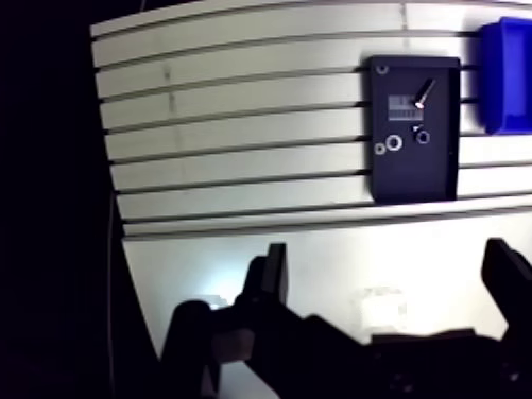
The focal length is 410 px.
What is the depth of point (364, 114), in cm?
56.9
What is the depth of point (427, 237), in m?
0.617
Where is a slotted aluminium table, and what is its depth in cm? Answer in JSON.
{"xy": [240, 127], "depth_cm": 57.4}
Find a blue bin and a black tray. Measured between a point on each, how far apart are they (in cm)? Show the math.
Blue bin: pixel (519, 75), depth ≈ 54.4 cm
Black tray: pixel (414, 175), depth ≈ 59.1 cm
Gap across the image ≈ 22.6 cm
Depth gap = 59.1 − 54.4 = 4.7 cm
Straight-line distance = √(gap across the image² + depth gap²) = √(22.6² + 4.7²) = 23.1 cm
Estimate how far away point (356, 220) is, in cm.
61.9
